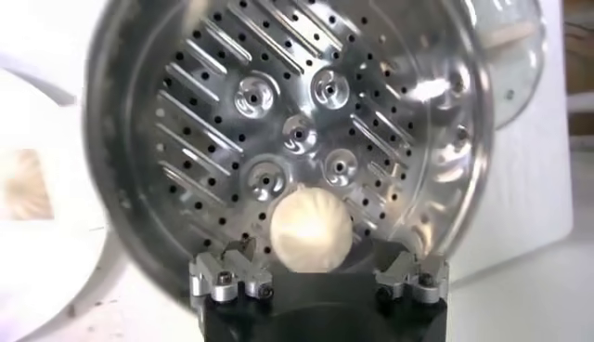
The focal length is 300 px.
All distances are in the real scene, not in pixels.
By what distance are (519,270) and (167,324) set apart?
577mm

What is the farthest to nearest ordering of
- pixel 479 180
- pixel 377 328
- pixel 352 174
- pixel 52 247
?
1. pixel 52 247
2. pixel 352 174
3. pixel 479 180
4. pixel 377 328

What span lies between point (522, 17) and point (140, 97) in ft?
2.023

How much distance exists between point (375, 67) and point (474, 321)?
388mm

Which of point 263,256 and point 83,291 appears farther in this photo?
point 83,291

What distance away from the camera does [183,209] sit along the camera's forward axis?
0.834 feet

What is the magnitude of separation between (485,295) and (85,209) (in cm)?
55.1

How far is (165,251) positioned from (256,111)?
134mm

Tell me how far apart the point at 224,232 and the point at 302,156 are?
9.7cm

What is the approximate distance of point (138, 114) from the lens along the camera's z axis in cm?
22.9

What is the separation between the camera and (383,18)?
28.6 centimetres

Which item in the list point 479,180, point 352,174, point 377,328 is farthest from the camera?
point 352,174

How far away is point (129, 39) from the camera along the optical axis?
0.651 ft

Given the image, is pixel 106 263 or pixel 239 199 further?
pixel 106 263

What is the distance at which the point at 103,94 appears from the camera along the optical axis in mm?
181

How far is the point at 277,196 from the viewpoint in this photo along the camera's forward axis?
277 millimetres

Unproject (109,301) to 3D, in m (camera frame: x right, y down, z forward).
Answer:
(-0.240, 0.162, 0.379)

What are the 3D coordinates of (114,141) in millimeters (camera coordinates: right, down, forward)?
(-123, -20, 200)

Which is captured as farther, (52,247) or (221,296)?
(52,247)

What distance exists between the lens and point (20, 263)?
34.5 centimetres

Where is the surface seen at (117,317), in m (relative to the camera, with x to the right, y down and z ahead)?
(-0.233, 0.184, 0.383)

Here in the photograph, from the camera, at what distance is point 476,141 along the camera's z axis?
0.260m

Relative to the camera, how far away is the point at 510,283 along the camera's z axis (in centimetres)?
49.8
